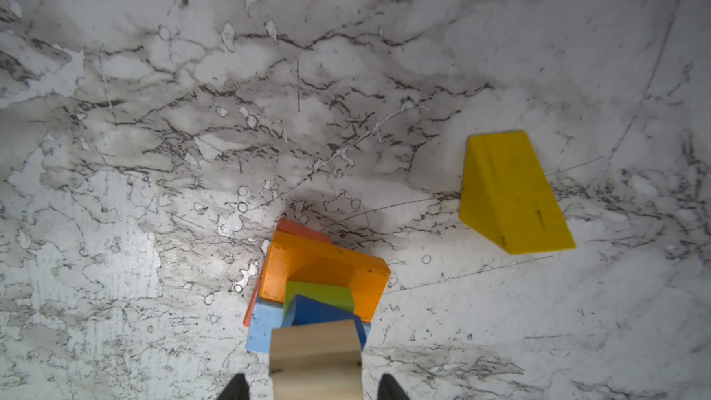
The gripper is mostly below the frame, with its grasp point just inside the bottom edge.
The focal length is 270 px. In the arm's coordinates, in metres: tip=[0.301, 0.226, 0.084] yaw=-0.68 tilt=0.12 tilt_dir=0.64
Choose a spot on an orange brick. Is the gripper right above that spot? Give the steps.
Orange brick: at (300, 258)
Where the gripper would land: (312, 391)
Gap right in the picture ≈ -0.004 m
Gap up in the picture ≈ 0.027 m
Picture right, in the arm's axes = (cos(yaw), sin(yaw)) = (cos(-0.68), sin(-0.68)) = (0.778, -0.629)
Picture up, in the arm's axes = (-sin(yaw), cos(yaw)) = (0.629, 0.778)
Move = gap right × picture right + gap up × picture up = -0.004 × (0.778, -0.629) + 0.027 × (0.629, 0.778) = (0.014, 0.024) m
Target = tip + move = (0.301, 0.226) + (0.014, 0.024) = (0.315, 0.250) m
Distance to move = √(0.014² + 0.024²) = 0.028 m
Lined up (within 0.02 m)? 0.028 ≥ 0.02, so no
